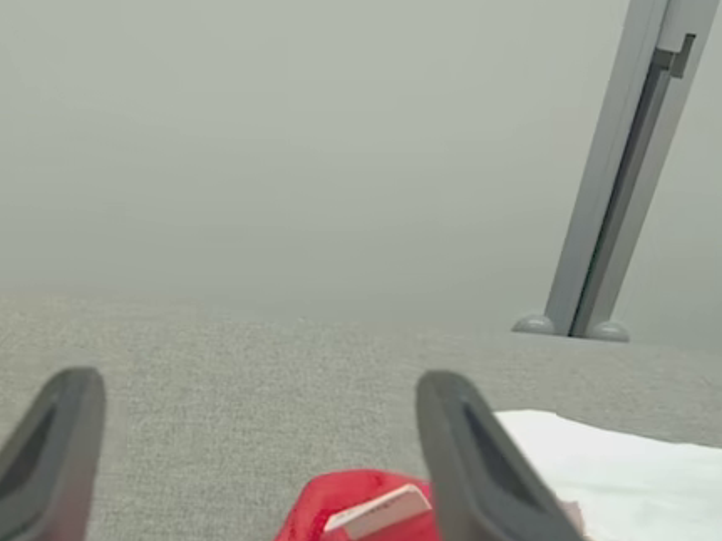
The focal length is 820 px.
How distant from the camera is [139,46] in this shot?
0.692m

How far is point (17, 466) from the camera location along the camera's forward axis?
3.17 inches

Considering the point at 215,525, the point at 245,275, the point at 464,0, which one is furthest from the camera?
the point at 245,275

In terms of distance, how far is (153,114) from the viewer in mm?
716

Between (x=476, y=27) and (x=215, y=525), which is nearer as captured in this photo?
(x=215, y=525)

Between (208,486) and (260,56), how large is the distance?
0.474 meters

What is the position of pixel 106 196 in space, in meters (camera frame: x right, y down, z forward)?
(-0.231, -0.066, 0.742)

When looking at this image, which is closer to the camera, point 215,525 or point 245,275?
point 215,525

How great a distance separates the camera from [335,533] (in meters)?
0.233

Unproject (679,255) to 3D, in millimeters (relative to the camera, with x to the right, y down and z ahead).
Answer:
(291, -12, 798)

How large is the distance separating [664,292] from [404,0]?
0.366 meters

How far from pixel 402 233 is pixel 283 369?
0.389 meters

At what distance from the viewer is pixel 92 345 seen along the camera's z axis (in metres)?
0.397

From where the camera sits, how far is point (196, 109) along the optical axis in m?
0.715

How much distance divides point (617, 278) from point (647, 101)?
0.161 meters

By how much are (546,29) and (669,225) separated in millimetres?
215

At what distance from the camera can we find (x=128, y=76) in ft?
2.302

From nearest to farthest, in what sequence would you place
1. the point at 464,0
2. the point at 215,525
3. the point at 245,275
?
the point at 215,525 → the point at 464,0 → the point at 245,275

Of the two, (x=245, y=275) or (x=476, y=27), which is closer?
(x=476, y=27)

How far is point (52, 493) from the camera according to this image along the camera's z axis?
0.253 ft

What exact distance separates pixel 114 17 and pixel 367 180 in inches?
9.94

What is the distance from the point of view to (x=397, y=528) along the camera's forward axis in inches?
9.29

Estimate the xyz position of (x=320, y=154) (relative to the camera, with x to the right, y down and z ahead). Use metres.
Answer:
(-0.037, -0.100, 0.738)
